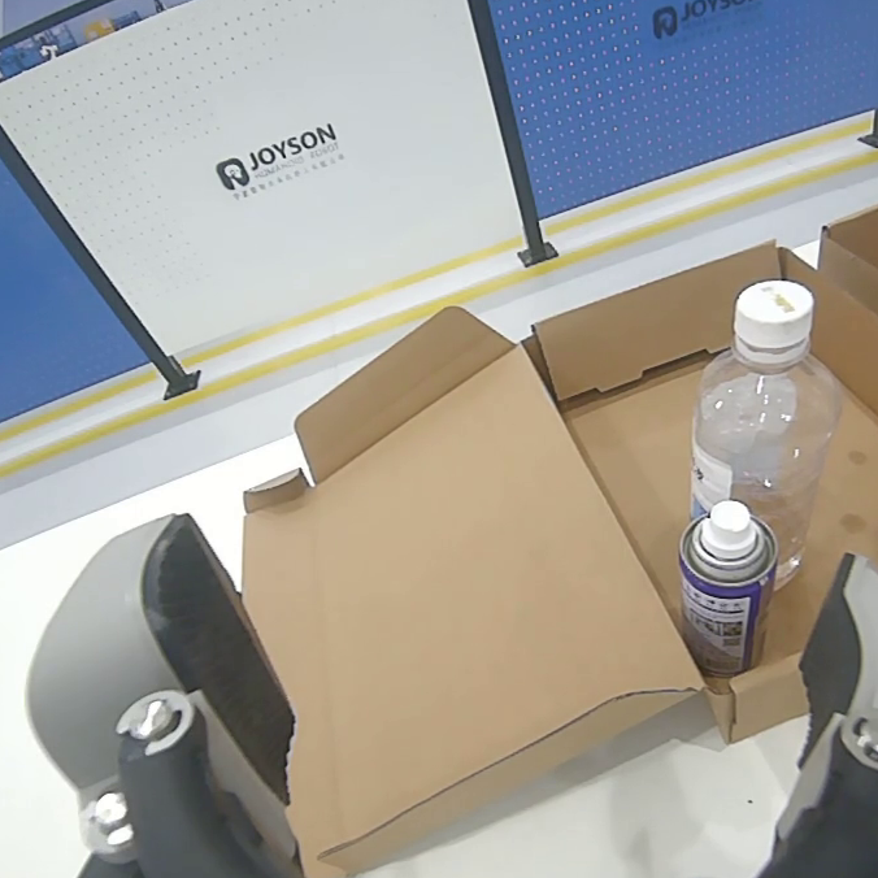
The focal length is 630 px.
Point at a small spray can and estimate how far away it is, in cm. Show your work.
Pixel: (727, 552)
Edge pixels: (682, 588), (772, 588)
Size in the image = 772 − 682 = 90 px
Actual size ≈ 4.0 cm
Distance from the camera = focal length × actual size / size in the image = 630 × 4.0 / 90 = 28.0 cm
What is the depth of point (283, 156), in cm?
199.3
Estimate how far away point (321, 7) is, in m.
1.753
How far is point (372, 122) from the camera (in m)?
1.988
